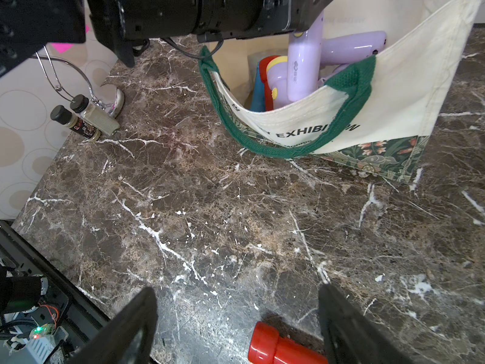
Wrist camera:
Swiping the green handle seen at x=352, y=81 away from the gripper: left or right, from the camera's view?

Right

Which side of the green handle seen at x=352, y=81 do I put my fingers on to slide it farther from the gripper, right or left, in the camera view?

Left

